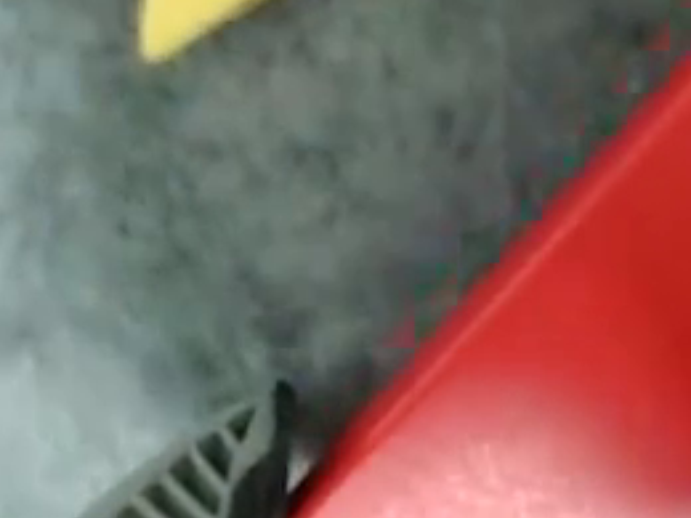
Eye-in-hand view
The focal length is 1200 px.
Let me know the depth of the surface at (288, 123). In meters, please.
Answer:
0.118 meters.
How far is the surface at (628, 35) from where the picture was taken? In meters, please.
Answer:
0.110 meters.
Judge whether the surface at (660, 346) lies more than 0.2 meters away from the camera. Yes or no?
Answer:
No.
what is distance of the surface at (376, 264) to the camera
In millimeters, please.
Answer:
122 millimeters.
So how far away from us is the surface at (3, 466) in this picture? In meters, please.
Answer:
0.135 meters.
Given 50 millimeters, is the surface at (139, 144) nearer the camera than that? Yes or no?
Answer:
No.
